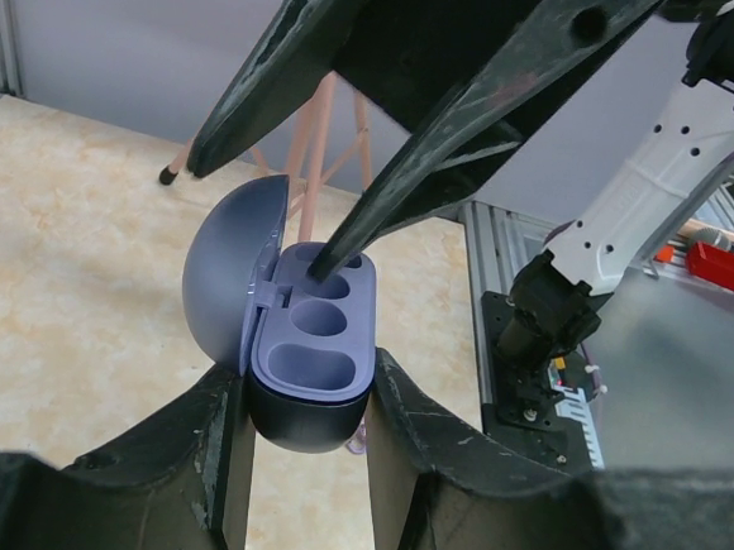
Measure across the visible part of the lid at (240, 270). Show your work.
True size ~ 1.9 cm
Edge pixels: (186, 262), (270, 275)
Apparent size = sqrt((270 - 186)**2 + (275 - 262)**2) = 85 px
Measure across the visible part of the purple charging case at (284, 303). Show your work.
True size ~ 5.7 cm
Edge pixels: (216, 205), (361, 414)
Apparent size = sqrt((361 - 216)**2 + (414 - 205)**2) = 254 px
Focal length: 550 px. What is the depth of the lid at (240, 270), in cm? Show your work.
Distance from the camera = focal length * true size / apparent size = 550 * 1.9 / 85 = 12.3 cm
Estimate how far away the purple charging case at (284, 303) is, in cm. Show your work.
Distance from the camera = focal length * true size / apparent size = 550 * 5.7 / 254 = 12.3 cm
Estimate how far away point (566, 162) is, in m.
0.812
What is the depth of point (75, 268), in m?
0.595
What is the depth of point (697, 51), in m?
0.421
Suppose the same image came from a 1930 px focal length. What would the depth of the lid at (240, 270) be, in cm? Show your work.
Distance from the camera = focal length * true size / apparent size = 1930 * 1.9 / 85 = 43.1 cm
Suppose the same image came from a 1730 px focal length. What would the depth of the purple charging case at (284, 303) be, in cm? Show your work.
Distance from the camera = focal length * true size / apparent size = 1730 * 5.7 / 254 = 38.8 cm
